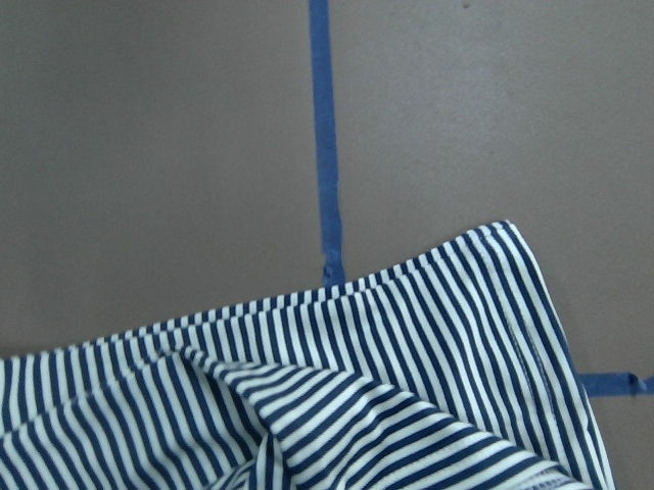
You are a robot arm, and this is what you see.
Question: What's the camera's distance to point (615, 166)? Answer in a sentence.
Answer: I'd estimate 8.8 inches.

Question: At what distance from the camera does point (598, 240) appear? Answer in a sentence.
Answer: The depth is 8.5 inches.

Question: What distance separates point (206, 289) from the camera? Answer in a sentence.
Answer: It's 8.2 inches away.

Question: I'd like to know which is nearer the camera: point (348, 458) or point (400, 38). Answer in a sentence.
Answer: It's point (348, 458).

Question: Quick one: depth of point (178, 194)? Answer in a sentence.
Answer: It's about 8.6 inches away.

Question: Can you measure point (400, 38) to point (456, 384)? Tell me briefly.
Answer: Around 6.5 inches, point to point.

